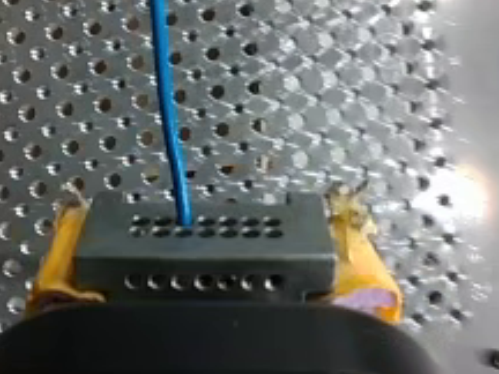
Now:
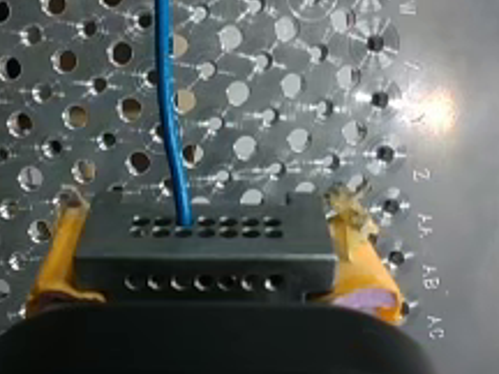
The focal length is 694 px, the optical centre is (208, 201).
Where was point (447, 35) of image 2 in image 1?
[485, 81]
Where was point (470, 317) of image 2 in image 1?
out of view
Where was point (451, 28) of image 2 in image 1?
[488, 77]
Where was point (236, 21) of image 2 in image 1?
[337, 69]
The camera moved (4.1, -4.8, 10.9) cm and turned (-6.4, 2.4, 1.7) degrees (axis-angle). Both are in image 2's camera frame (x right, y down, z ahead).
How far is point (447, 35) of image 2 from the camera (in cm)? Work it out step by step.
In image 1: (485, 81)
Lens distortion: small
Corrected for the turn = (485, 81) rotated by (6.4, -2.4, -1.7) degrees = (454, -6)
Disparity in y = -6 - 35 = -41 px
Pixels from centre = -6 - 201 = -207 px
Depth = (focal length * move down - pixels from centre * move ahead) / disparity = (694 * (-4.8) - (-207) * 10.9) / (-41) = (-3331.2 - (-2256.3)) / (-41) = -1074.9 / (-41) = 26.2 cm
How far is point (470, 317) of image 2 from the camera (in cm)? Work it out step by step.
In image 1: out of view, so can't triangulate
Estimated depth ~ 28.3 cm
